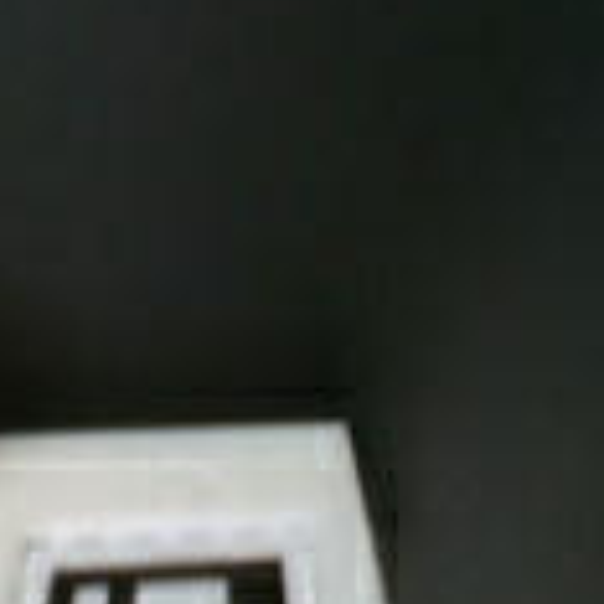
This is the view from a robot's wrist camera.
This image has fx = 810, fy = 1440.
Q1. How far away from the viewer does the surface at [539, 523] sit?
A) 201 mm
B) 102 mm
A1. B) 102 mm

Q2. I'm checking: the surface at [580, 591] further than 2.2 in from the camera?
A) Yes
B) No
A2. A) Yes

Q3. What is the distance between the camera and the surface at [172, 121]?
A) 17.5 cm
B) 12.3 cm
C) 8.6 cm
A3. C) 8.6 cm

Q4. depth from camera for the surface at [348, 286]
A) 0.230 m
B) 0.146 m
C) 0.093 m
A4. C) 0.093 m

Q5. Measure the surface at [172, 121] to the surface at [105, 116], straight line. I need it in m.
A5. 0.007 m

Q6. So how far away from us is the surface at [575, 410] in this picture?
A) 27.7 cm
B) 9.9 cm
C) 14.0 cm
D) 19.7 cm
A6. B) 9.9 cm

